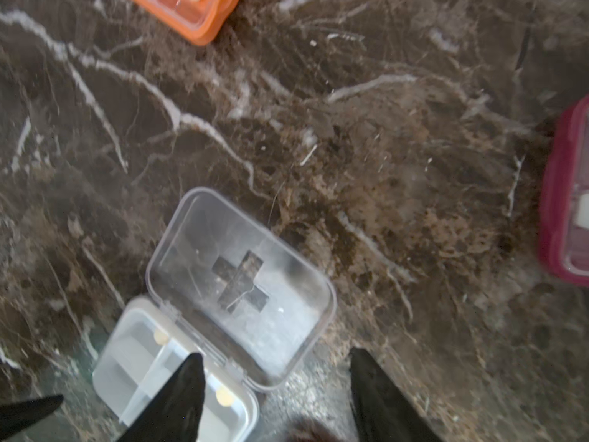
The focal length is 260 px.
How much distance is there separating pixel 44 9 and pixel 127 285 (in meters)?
0.18

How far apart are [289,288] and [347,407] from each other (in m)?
0.07

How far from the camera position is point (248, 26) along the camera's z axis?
0.452ft

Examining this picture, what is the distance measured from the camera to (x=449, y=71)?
0.404 feet

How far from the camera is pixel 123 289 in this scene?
0.532 feet

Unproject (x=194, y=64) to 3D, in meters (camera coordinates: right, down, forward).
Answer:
(-0.058, -0.084, 0.145)

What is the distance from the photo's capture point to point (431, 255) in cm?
12.9

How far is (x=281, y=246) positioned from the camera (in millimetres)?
142

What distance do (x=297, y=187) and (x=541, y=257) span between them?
10.6 centimetres

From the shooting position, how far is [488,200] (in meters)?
0.12

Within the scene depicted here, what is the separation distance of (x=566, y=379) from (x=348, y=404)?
0.10 meters

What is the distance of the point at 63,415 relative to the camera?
178 mm

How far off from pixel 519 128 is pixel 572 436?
0.425ft

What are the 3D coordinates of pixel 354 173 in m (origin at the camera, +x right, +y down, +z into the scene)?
(0.030, -0.022, 0.133)

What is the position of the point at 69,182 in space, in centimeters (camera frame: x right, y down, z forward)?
(-15.4, -2.5, 16.5)

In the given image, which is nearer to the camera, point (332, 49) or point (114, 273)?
point (332, 49)

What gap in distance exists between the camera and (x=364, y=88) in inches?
5.10

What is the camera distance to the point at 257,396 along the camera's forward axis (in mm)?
150

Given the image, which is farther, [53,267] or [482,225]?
[53,267]

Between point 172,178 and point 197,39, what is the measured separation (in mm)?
71

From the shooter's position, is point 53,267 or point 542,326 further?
point 53,267
